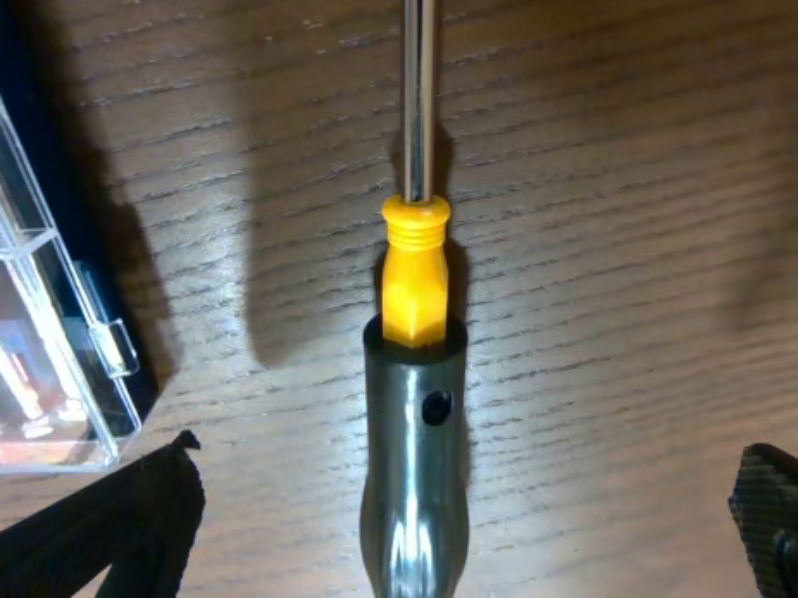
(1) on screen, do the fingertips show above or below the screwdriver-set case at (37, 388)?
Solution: Below
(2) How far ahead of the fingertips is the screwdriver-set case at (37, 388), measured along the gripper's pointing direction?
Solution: 1.3 cm
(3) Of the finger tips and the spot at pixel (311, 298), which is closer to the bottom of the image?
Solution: The finger tips
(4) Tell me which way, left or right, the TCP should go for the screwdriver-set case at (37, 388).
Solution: Left
